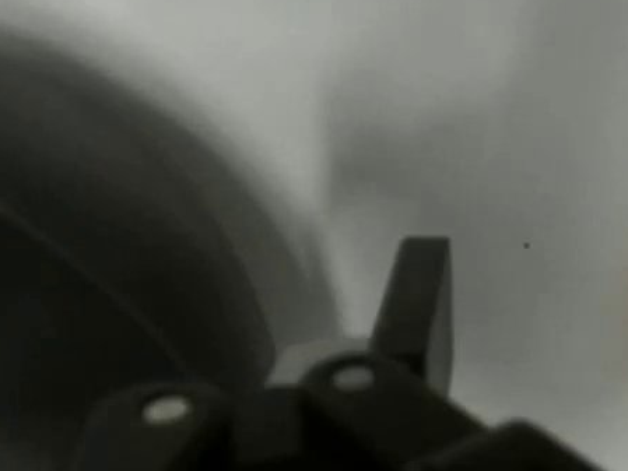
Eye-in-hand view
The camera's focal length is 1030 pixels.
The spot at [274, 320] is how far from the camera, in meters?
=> Estimated at 0.246 m.
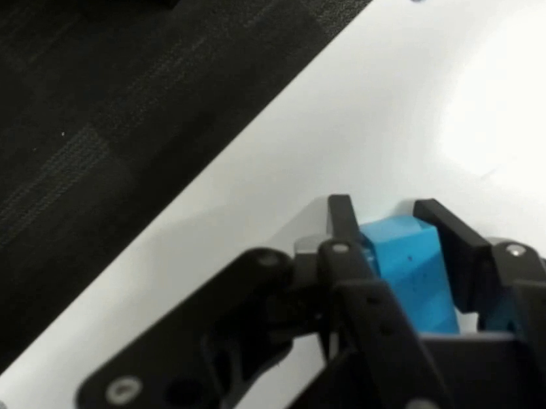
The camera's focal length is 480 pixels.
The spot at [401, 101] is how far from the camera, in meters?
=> Estimated at 0.165 m.
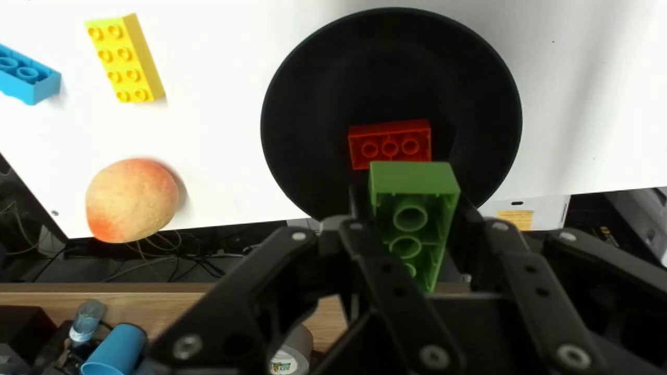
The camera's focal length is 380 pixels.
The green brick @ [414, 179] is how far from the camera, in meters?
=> Estimated at 0.150 m.
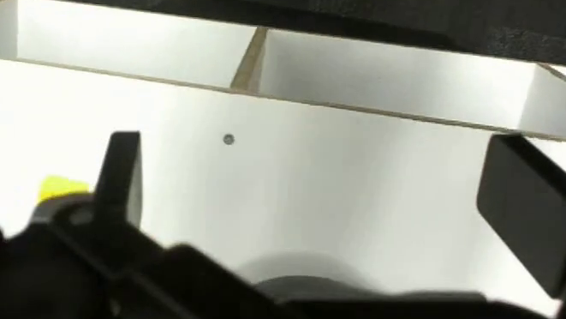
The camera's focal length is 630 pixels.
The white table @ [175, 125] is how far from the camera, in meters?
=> Estimated at 0.433 m.
